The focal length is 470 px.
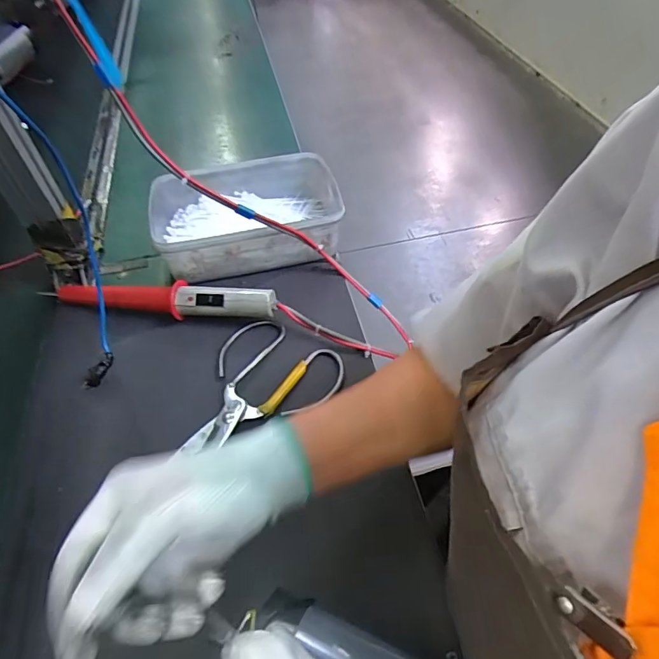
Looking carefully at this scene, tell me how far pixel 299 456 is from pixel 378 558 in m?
0.12

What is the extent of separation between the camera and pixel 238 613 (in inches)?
12.82

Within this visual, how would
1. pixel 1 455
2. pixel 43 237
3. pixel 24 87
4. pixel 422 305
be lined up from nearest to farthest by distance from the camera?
pixel 1 455 → pixel 43 237 → pixel 24 87 → pixel 422 305

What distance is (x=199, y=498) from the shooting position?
0.861 feet

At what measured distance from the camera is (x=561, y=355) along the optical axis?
0.20 meters

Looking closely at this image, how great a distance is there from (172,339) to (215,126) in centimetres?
49.3

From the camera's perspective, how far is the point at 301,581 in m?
0.35

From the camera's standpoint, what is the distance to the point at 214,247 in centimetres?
52.3

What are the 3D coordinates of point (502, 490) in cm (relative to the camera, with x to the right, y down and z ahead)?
(7.8, 7.3, 21.1)

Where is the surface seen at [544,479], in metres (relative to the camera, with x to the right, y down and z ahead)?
(0.089, 0.062, 0.194)

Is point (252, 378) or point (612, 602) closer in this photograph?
point (612, 602)

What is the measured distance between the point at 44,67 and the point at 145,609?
122.1cm

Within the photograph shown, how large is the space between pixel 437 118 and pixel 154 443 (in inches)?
94.80

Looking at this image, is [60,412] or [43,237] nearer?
[60,412]

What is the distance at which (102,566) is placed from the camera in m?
0.24

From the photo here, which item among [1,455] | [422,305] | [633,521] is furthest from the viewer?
[422,305]

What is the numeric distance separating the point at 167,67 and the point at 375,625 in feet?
3.67

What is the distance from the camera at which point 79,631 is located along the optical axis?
23.2 cm

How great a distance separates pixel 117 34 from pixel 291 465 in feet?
5.69

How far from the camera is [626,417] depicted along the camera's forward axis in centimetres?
16.8

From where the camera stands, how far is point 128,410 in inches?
17.99

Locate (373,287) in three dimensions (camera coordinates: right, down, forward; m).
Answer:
(0.151, -0.142, 1.595)

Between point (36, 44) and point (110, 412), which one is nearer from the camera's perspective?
point (110, 412)
